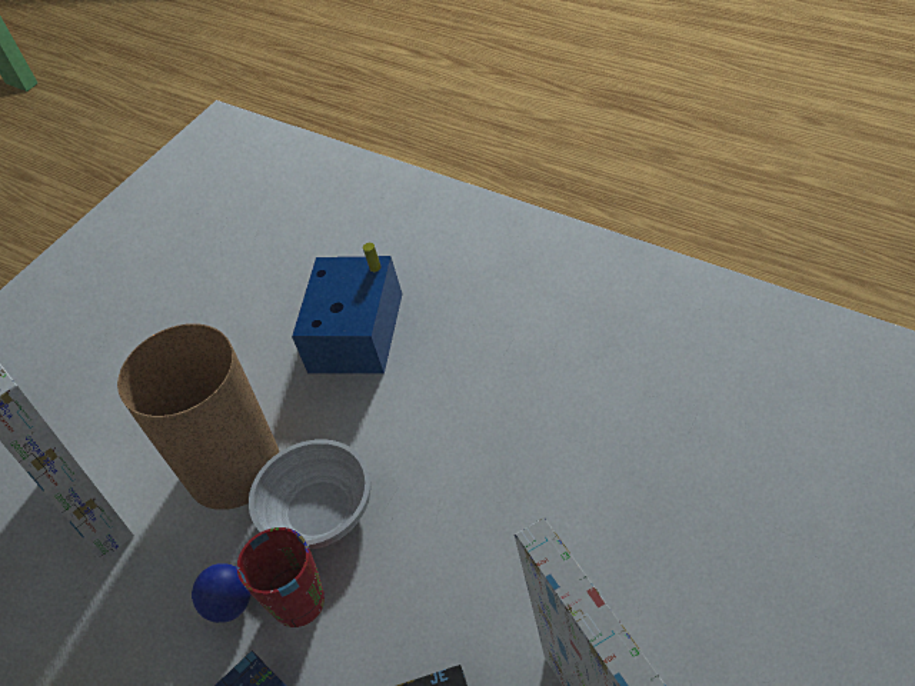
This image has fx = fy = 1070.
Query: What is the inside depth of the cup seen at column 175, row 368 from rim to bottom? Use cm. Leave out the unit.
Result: 12
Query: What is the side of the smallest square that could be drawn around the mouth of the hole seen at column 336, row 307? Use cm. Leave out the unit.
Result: 1
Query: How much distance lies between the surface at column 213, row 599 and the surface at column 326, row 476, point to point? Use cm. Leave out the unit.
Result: 13
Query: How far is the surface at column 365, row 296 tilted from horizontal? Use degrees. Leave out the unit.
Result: 0
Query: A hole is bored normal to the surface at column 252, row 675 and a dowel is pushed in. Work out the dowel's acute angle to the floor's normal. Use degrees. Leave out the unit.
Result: 0
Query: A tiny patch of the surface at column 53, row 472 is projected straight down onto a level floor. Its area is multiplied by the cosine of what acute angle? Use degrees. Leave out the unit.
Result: 90
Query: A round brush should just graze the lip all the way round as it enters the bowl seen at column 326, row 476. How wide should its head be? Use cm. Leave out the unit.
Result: 8
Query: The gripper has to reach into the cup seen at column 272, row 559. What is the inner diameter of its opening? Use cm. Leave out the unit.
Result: 4
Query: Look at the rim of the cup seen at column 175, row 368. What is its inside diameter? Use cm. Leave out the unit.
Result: 8
